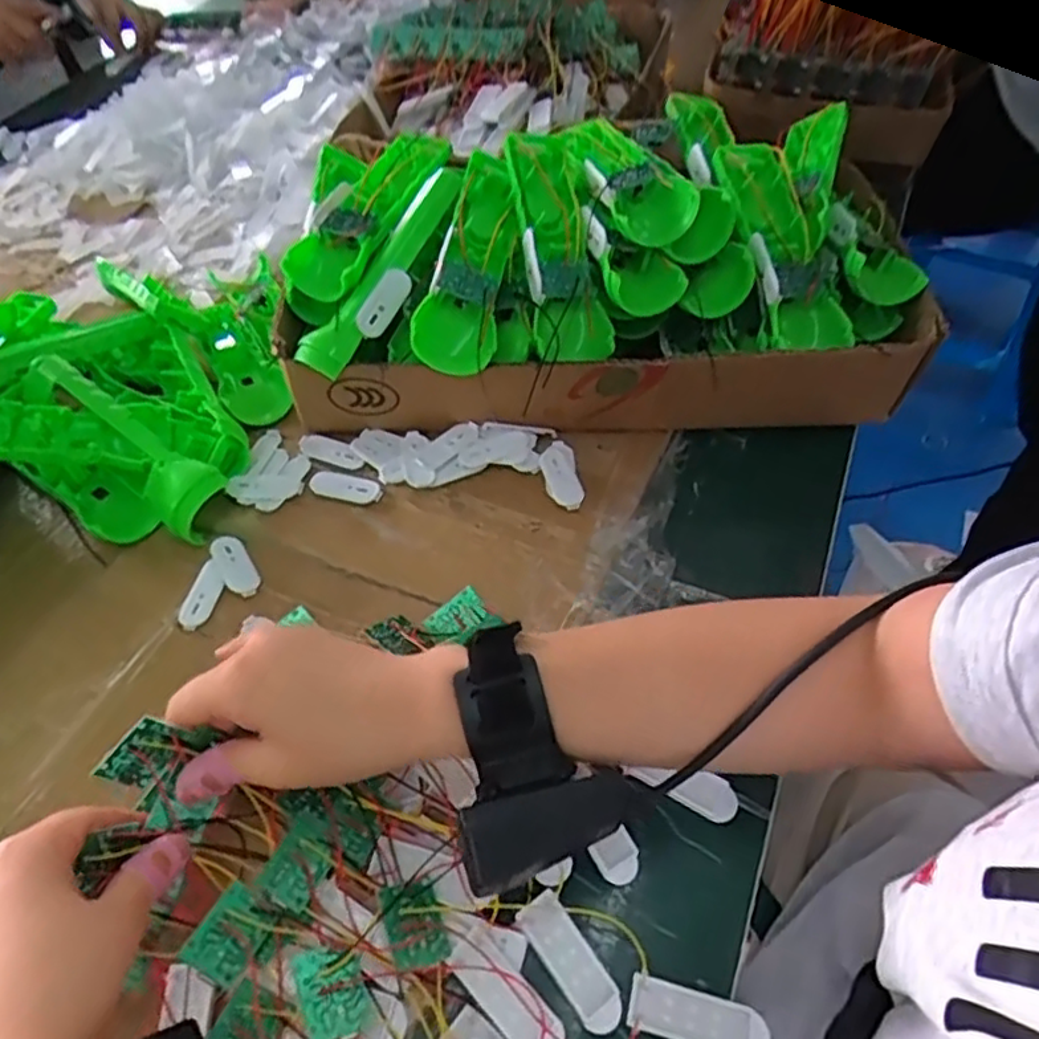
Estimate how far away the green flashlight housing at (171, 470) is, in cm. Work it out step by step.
Endpoints: (34, 364), (216, 493)
True span ≈ 14.6 cm
Span in pixels = √((216 - 34)² + (493 - 364)²) = 223 px
Focal length ≈ 760 px
Depth = focal length · true span / span in pixels = 760 · 14.6 / 223 = 49.8 cm
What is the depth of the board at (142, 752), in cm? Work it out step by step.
Endpoints: (92, 773), (206, 744)
True span ≈ 5.1 cm
Span in pixels = √((206 - 92)² + (773 - 744)²) = 118 px
Depth = focal length · true span / span in pixels = 760 · 5.1 / 118 = 32.8 cm
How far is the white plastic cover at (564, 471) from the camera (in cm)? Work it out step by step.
Endpoints: (552, 441), (571, 511)
True span ≈ 4.8 cm
Span in pixels = √((571 - 552)² + (511 - 441)²) = 73 px
Depth = focal length · true span / span in pixels = 760 · 4.8 / 73 = 50.0 cm
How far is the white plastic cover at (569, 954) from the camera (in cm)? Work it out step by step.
Endpoints: (531, 902), (615, 1029)
True span ≈ 6.7 cm
Span in pixels = √((615 - 531)² + (1029 - 902)²) = 152 px
Depth = focal length · true span / span in pixels = 760 · 6.7 / 152 = 33.5 cm
